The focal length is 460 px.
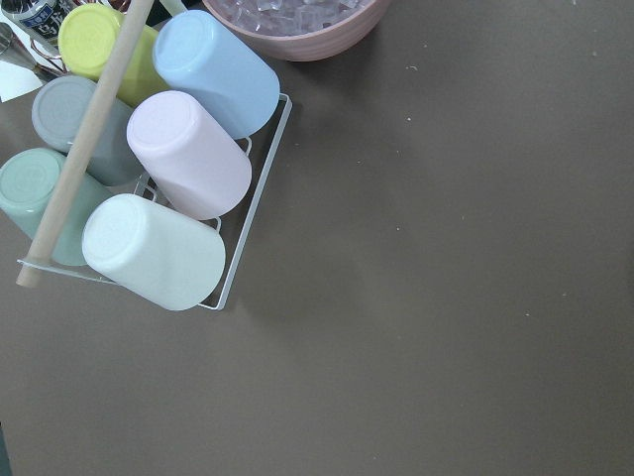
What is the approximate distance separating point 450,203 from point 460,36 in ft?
0.571

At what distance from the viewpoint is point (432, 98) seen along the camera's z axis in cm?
45.4

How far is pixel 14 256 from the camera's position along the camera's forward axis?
50.9 cm

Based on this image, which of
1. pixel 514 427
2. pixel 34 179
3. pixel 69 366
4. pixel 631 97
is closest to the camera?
pixel 34 179

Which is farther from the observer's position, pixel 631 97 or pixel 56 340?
pixel 56 340

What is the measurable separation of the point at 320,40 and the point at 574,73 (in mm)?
243

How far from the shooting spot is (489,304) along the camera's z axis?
40.8 centimetres

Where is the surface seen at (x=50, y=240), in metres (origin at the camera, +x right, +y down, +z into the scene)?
(-0.182, 0.000, 0.312)

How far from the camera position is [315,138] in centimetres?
46.9

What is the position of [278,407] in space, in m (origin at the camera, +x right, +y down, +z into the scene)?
(-0.036, 0.153, 0.425)

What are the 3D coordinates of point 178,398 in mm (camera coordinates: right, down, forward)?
(-133, 151, 444)

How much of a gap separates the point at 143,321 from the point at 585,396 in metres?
0.410

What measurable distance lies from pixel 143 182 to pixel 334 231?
210 mm

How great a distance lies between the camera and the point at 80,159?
32.5 cm

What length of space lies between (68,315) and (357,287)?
0.997ft

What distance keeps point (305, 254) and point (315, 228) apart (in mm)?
27

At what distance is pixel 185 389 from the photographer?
444 mm

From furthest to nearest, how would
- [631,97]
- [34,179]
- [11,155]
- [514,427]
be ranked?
[11,155], [631,97], [514,427], [34,179]

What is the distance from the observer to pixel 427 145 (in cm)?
44.6

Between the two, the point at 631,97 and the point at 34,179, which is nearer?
the point at 34,179

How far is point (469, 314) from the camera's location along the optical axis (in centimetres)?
41.0

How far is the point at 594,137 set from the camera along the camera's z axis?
41.9cm

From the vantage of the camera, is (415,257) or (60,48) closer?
(60,48)
